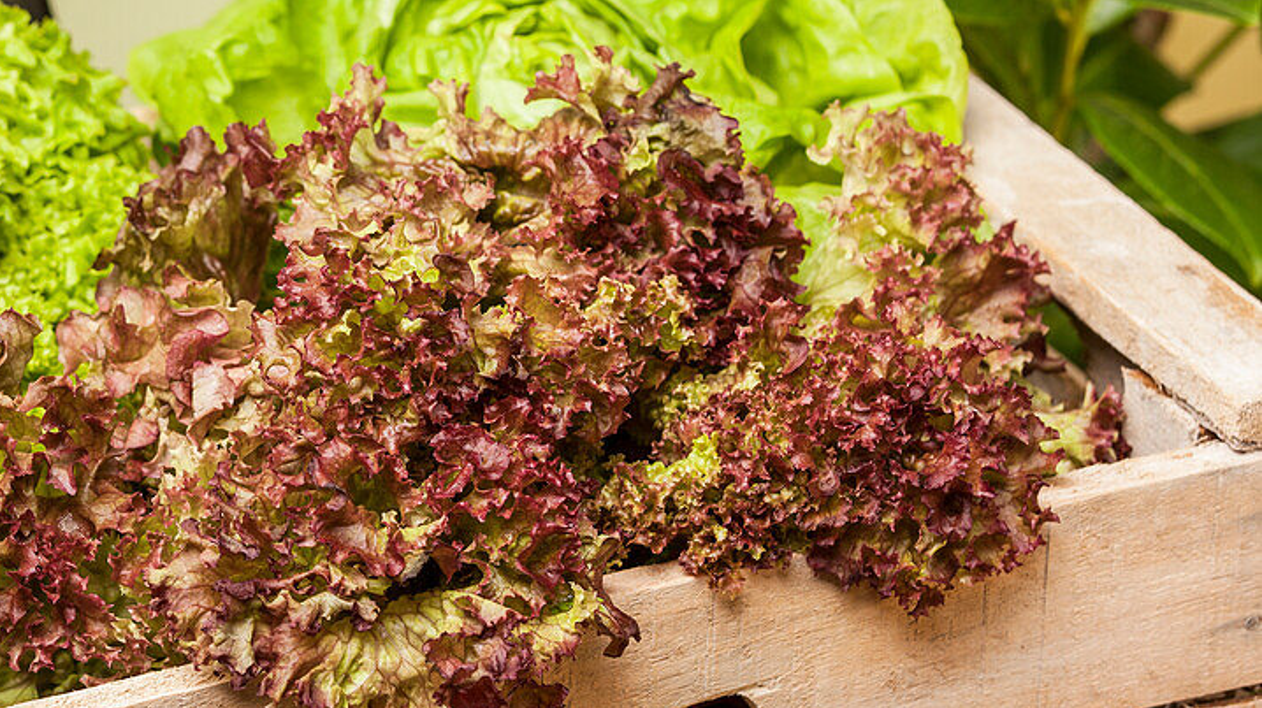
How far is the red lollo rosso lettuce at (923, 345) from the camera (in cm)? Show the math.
Opposite edges: (958, 146), (689, 572)
Actual size ≈ 12.3 cm
Size in pixels = √((958 - 689)² + (572 - 146)²) = 504 px
Focal length ≈ 4920 px
Distance from the camera = focal length · actual size / size in pixels = 4920 · 12.3 / 504 = 120.1 cm
